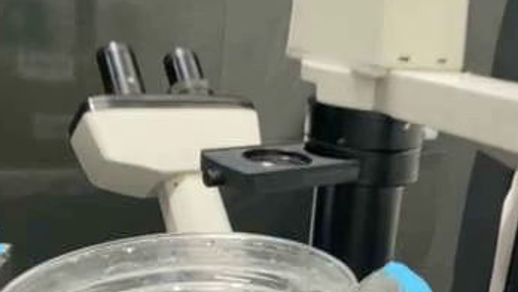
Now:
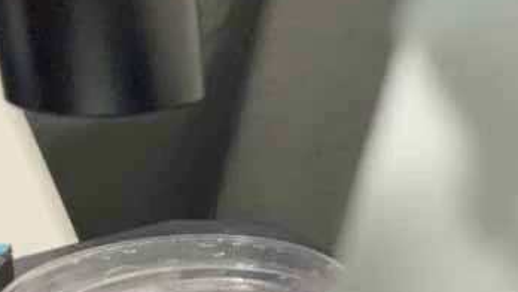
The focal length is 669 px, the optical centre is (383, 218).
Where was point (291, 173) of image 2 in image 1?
hidden
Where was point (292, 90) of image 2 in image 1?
hidden
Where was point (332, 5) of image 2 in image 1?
hidden
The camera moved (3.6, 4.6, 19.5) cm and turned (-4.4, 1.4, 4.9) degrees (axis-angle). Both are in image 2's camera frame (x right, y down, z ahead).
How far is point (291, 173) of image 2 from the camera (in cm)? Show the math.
Match in image 1: hidden, so can't triangulate
Depth ≈ 77.6 cm
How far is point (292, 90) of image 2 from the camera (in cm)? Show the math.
Match in image 1: hidden, so can't triangulate
Depth ≈ 73.9 cm
